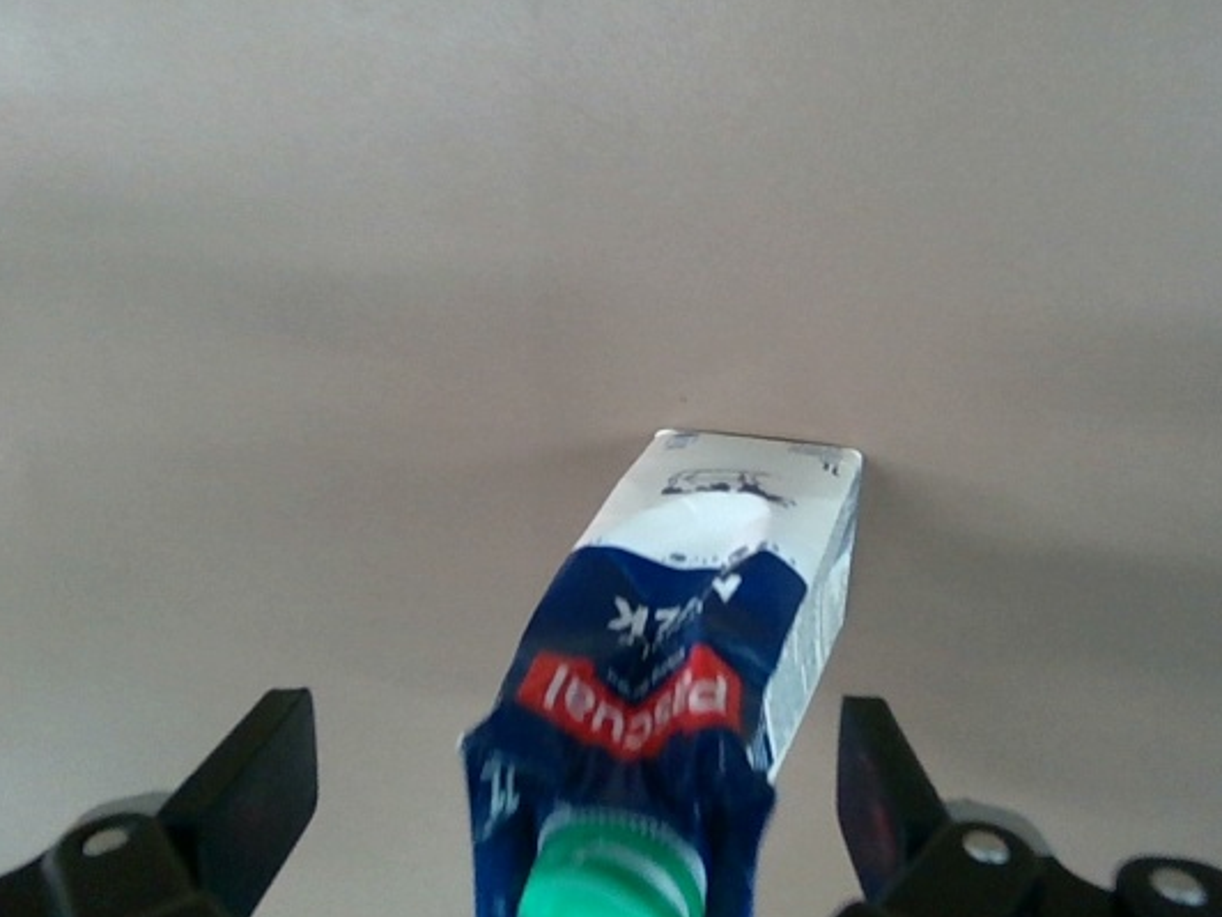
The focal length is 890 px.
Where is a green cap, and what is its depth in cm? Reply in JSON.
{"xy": [616, 879], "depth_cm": 14.4}
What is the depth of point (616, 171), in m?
0.31
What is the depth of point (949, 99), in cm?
27.6
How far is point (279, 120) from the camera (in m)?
0.34
